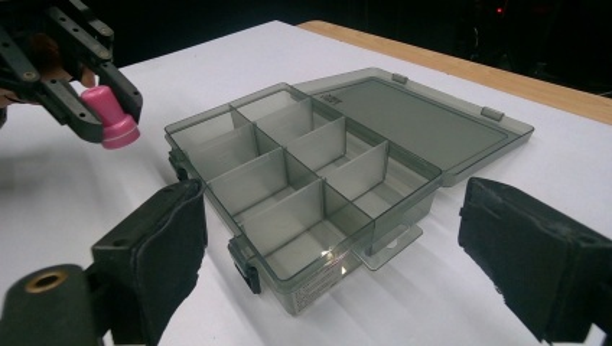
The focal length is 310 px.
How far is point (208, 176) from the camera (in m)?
0.270
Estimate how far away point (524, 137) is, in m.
0.282
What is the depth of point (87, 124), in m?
0.189
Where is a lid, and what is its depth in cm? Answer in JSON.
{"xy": [459, 133], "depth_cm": 30.5}
